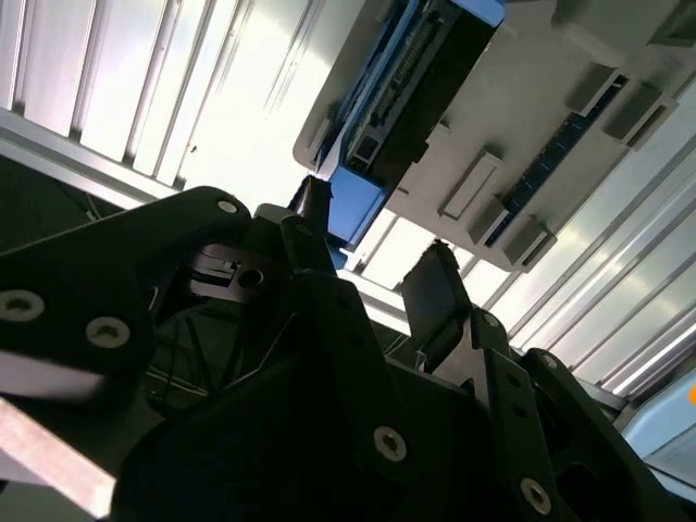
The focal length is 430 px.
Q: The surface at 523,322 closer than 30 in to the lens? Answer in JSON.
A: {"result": true}
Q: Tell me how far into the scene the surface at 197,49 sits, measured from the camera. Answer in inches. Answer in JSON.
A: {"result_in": 11.2}
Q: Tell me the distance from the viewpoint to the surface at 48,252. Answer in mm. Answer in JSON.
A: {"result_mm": 69}
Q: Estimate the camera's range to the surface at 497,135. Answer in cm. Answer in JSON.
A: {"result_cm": 30.0}
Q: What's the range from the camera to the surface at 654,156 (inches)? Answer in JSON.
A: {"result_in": 12.4}
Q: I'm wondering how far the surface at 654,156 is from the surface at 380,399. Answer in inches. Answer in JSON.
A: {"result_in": 13.6}
